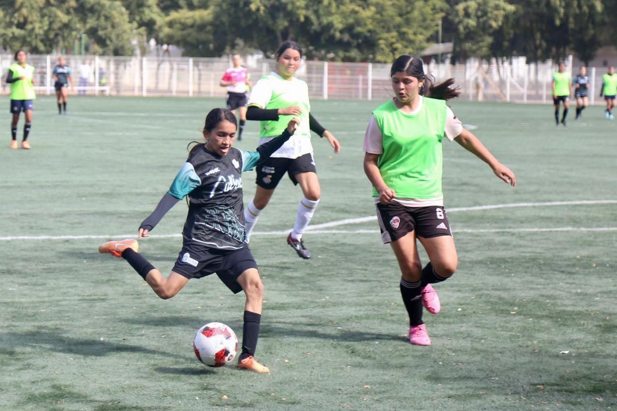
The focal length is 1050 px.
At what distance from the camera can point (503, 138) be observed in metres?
26.7

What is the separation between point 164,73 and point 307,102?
52.0m

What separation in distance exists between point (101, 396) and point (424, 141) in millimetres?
2449

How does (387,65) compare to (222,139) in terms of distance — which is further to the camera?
(387,65)

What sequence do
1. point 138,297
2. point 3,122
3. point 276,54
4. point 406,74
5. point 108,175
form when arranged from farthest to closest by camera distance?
1. point 3,122
2. point 108,175
3. point 276,54
4. point 138,297
5. point 406,74

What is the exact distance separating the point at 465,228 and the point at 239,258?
18.5 feet

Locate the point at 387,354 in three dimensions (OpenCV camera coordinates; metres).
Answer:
(0.46, 0.87, 6.11)

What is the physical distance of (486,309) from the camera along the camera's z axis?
24.0ft

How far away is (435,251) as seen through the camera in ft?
20.7

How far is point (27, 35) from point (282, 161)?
54995 millimetres

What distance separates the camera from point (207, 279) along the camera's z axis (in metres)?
8.39

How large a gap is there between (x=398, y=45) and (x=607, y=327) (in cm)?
5834

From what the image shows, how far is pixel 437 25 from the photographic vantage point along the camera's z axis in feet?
220

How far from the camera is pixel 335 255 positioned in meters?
9.53

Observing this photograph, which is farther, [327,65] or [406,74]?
[327,65]

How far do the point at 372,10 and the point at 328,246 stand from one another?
54.9m

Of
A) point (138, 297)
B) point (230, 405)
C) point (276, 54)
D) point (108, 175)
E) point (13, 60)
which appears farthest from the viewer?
point (13, 60)

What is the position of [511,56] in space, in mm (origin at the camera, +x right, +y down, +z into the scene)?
(13215, -9688, 68267)

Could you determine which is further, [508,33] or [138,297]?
[508,33]

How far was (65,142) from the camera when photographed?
22130mm

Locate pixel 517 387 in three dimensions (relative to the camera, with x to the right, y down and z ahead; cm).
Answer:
(108, 94, 540)

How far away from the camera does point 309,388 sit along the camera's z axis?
537 centimetres

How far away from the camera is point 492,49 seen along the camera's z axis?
68.2 metres
